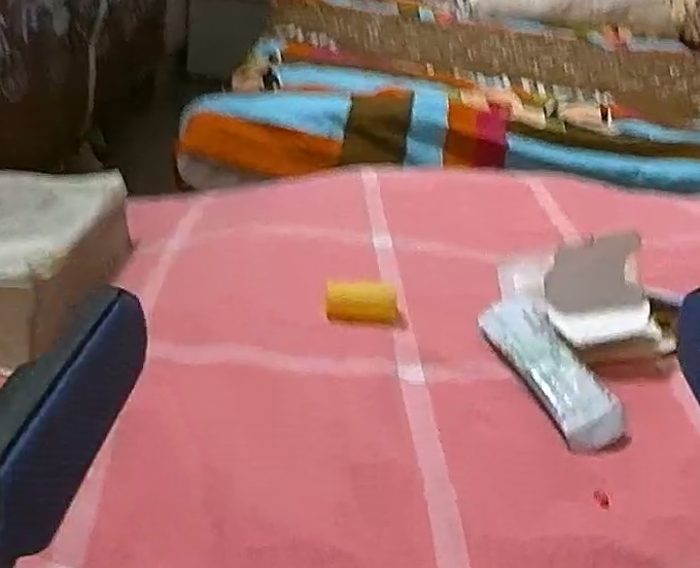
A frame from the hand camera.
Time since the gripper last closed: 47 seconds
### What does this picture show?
A gripper's dark blue jaws reach over a pink cloth with pale lines, where a few small items lie in front of a multicoloured striped fabric.

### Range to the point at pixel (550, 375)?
216 mm

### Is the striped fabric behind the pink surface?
Yes, the striped fabric lies behind it.

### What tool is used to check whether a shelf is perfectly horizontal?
A spirit level

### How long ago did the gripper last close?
47 seconds

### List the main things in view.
Pink cloth, yellow cylinder, pale slim packet, grey-and-white item, pale box, striped fabric, gripper jaws

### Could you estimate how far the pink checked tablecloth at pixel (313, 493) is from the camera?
182 mm

